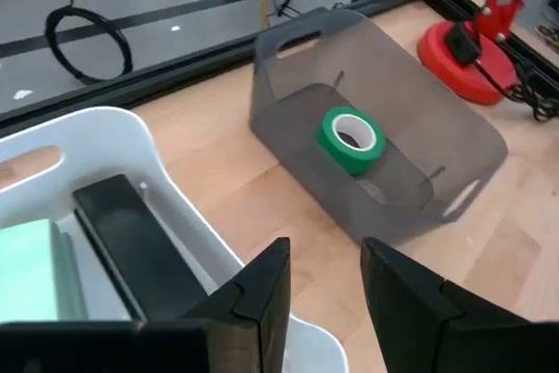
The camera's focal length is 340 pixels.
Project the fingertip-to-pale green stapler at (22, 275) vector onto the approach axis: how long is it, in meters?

about 0.039 metres

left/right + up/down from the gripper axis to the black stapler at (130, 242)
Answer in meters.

0.098 metres left / 0.033 metres down

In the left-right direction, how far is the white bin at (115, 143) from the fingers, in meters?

0.114 metres left

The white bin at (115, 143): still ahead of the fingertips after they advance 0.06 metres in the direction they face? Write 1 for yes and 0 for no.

1

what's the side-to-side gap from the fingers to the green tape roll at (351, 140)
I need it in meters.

0.045 metres right

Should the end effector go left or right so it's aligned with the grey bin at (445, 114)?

right

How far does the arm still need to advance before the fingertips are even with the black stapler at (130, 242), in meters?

about 0.062 metres

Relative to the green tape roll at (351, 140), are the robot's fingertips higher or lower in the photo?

lower

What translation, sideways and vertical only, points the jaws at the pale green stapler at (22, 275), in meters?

0.141 metres left / 0.038 metres down

